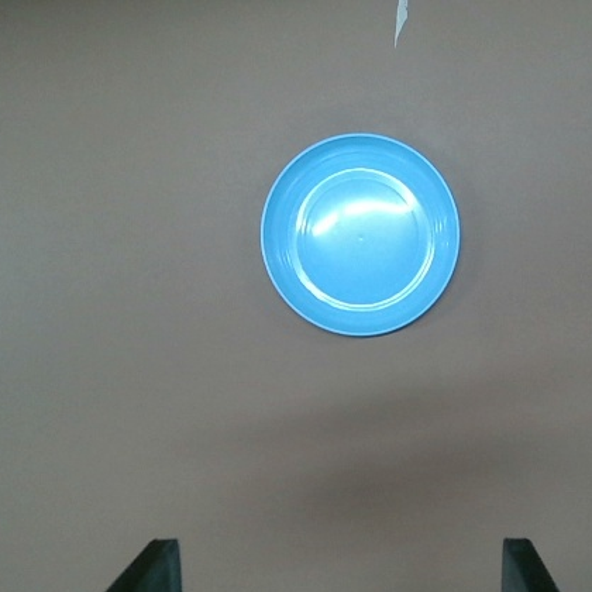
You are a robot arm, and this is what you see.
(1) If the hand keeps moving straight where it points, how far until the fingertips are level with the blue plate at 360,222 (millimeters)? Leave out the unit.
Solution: 406
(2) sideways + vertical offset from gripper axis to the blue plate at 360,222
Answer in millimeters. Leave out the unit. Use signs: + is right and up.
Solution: -9, 152
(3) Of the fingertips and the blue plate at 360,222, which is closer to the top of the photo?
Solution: the blue plate at 360,222
